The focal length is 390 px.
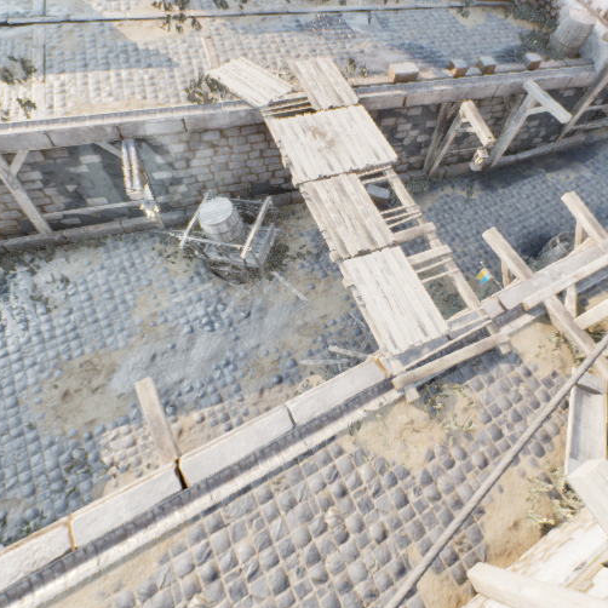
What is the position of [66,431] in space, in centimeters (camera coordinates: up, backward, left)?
(-279, -930, 522)

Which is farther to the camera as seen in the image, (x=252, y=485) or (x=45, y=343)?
(x=45, y=343)

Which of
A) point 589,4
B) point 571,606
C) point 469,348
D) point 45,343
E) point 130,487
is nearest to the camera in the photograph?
point 571,606

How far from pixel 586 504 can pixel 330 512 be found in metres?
3.87

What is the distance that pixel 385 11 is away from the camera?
40.0 feet

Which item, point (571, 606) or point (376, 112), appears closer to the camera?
point (571, 606)

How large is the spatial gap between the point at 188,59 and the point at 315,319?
775 centimetres

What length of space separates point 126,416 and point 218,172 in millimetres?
6666

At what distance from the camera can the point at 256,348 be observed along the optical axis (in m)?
10.4

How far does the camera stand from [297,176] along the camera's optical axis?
8.52m

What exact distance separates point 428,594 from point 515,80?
13.0 meters

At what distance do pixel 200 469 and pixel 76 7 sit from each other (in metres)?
12.7

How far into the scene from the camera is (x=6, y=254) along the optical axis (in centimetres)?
1096

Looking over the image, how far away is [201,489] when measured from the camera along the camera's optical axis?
592 cm

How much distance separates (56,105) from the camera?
30.1ft

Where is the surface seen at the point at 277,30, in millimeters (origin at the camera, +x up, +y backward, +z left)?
(8181, -11202, 744)

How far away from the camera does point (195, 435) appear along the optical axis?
9378 mm

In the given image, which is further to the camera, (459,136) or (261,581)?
(459,136)

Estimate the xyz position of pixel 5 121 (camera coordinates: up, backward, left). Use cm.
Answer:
(402, -884, 647)

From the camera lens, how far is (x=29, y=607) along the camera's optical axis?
5260 millimetres

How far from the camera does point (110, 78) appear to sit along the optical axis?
9.74 m

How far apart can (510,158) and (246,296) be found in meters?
11.1

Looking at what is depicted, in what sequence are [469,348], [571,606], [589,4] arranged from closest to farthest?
[571,606] < [469,348] < [589,4]
